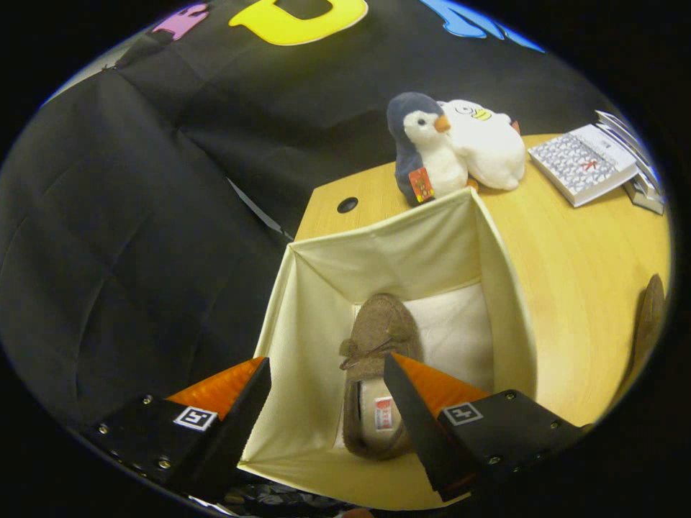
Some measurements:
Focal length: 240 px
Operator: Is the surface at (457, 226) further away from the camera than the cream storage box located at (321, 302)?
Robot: No.
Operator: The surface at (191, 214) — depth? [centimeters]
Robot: 66.8 cm.
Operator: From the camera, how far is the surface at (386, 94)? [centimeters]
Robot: 43.1 cm.
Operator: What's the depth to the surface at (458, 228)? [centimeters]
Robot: 19.2 cm.
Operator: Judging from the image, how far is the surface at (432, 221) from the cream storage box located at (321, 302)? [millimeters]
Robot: 163 mm.
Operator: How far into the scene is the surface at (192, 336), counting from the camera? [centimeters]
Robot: 62.2 cm.
